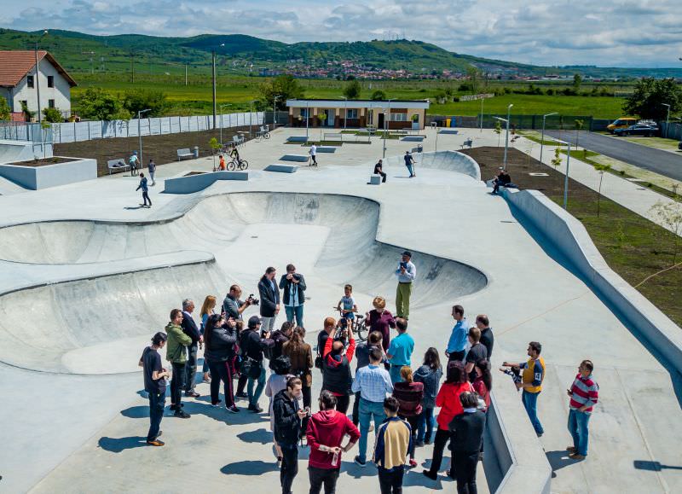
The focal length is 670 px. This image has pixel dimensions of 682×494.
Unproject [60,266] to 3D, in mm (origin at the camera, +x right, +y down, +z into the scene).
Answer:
(-7404, 517, 17781)

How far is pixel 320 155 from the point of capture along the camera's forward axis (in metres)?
51.2

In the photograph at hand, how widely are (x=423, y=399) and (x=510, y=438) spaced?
1.36 meters

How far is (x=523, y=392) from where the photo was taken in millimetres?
9914

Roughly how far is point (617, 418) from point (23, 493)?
854cm

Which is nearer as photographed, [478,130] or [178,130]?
[178,130]

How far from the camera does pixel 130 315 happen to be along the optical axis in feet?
55.1

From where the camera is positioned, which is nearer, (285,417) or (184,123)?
(285,417)

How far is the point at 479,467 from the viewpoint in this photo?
29.1 feet

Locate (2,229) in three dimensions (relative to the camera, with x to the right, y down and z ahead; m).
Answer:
(-11.14, -0.59, 22.19)

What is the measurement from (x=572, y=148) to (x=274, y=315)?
168 feet

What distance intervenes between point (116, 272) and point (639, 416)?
12318 millimetres

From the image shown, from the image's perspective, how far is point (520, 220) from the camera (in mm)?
26047

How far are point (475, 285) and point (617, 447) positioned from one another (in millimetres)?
8705

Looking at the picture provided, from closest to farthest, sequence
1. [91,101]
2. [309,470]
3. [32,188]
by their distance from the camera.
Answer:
[309,470] < [32,188] < [91,101]

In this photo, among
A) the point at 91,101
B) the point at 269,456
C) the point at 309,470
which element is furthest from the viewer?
the point at 91,101

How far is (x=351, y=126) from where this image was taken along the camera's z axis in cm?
7712

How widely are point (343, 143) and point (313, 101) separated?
17.5 meters

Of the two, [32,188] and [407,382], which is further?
[32,188]

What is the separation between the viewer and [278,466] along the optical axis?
872 centimetres

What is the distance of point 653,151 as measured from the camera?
56500 mm

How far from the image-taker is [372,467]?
28.6 feet

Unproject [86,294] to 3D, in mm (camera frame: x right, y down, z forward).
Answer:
(-6188, 1161, 16406)
